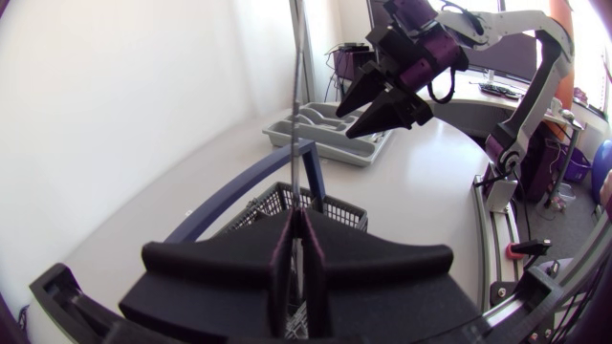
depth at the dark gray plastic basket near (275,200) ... 33.7 centimetres.
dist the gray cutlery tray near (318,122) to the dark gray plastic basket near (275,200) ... 50.4 centimetres.
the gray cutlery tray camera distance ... 78.9 centimetres.
